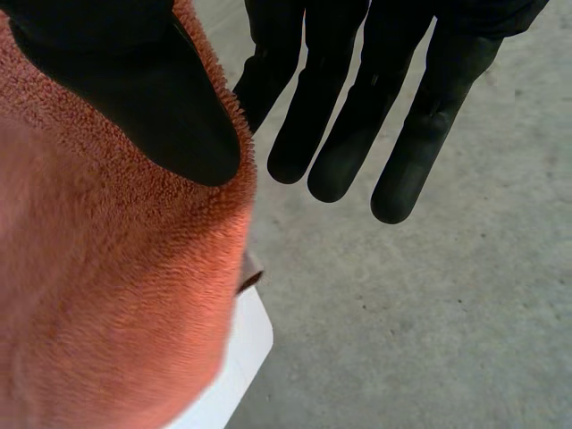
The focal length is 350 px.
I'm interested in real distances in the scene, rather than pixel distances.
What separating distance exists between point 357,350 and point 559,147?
1.724 ft

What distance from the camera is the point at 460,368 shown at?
2.234 feet

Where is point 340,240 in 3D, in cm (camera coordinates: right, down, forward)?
(11.7, 5.9, 70.9)

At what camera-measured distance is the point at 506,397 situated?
0.67 m

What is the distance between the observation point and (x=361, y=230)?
0.69m

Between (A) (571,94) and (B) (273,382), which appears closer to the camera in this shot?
(A) (571,94)

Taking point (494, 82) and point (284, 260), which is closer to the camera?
point (494, 82)

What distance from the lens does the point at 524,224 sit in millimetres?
604

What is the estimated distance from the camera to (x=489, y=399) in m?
0.67

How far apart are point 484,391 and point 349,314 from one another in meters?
0.29

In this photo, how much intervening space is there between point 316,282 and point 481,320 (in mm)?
317

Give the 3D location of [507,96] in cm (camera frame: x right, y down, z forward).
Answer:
(37.1, -19.0, 57.7)

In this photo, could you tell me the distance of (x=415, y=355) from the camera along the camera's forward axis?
27.73 inches

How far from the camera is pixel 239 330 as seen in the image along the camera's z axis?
660 mm

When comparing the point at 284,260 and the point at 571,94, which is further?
the point at 284,260

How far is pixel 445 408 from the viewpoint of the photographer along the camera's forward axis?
70.5cm

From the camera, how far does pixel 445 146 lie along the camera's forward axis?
61.8 centimetres

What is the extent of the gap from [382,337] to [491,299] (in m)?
0.22

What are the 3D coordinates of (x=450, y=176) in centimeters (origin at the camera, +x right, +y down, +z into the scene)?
(29.8, -6.3, 62.6)

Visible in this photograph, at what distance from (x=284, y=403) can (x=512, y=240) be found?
60.1 cm

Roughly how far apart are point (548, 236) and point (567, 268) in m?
0.06
